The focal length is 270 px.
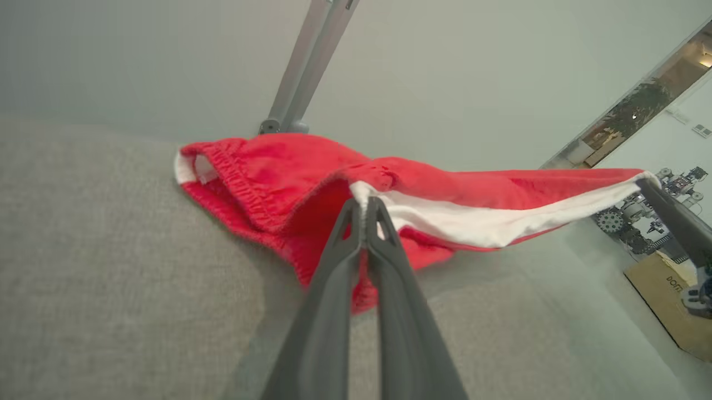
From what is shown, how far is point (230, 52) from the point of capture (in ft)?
1.30

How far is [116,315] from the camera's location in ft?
0.47

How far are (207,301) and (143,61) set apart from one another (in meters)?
0.38

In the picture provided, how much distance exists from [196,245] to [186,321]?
62 millimetres

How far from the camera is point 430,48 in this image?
50.2 cm

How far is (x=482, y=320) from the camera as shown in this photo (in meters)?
0.27

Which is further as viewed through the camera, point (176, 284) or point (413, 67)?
point (413, 67)

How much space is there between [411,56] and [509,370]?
486mm

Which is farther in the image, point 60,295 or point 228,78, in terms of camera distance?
point 228,78

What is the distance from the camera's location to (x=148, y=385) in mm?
127

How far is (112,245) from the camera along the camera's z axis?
0.569ft

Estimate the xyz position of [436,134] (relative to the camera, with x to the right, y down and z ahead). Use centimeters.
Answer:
(19.2, -13.3, 64.6)

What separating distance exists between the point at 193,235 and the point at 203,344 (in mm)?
87

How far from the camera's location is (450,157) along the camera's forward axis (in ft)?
2.33

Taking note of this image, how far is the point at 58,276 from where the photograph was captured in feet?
0.47

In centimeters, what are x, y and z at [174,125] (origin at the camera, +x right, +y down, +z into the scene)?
(-29.3, -10.4, 43.3)

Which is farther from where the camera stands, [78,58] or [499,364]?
[78,58]
